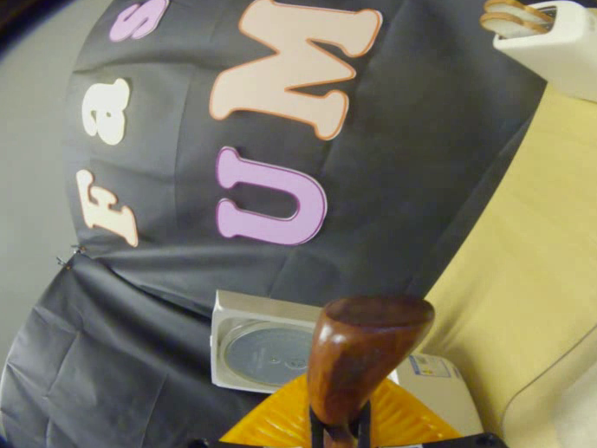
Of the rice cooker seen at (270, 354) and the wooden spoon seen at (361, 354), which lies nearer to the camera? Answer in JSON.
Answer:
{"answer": "wooden spoon"}
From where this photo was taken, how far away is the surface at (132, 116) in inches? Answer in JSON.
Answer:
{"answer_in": 24}
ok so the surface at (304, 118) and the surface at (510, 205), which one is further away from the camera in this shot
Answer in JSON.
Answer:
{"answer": "surface at (304, 118)"}
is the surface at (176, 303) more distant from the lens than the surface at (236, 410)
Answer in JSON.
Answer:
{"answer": true}
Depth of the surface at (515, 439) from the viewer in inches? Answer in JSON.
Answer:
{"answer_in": 6}
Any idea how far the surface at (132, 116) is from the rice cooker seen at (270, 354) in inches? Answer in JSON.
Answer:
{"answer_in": 29}
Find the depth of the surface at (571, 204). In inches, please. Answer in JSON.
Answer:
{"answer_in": 10}
